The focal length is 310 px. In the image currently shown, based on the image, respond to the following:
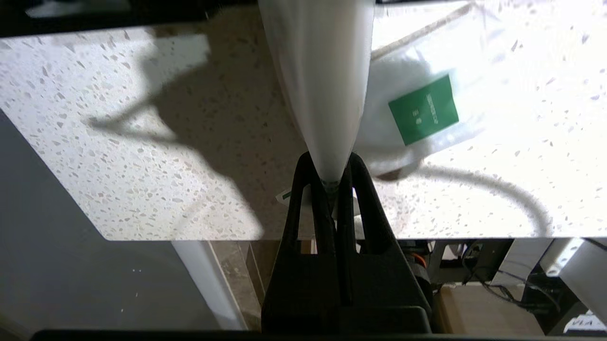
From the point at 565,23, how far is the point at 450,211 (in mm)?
118

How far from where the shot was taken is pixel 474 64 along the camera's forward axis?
0.459ft

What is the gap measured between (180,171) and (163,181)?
1.6 cm

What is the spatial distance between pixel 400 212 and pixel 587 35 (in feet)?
0.419

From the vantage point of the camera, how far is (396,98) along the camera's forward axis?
0.497ft

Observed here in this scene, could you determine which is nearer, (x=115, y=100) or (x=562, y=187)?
(x=115, y=100)

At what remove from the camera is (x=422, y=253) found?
430 mm

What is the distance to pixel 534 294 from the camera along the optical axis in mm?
501

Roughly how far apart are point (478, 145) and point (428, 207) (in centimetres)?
5.3

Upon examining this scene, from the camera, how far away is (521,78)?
0.471 feet

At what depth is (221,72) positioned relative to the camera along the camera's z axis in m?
0.150

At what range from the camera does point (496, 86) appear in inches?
5.77

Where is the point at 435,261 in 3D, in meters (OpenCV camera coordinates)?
(0.197, 0.129, 0.461)

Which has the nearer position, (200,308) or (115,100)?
(115,100)

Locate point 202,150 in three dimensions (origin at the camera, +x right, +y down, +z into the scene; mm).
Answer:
(-59, -14, 181)

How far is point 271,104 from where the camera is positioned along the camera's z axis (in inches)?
6.28

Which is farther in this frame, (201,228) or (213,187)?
(201,228)

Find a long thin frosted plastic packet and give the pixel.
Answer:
[322, 85]
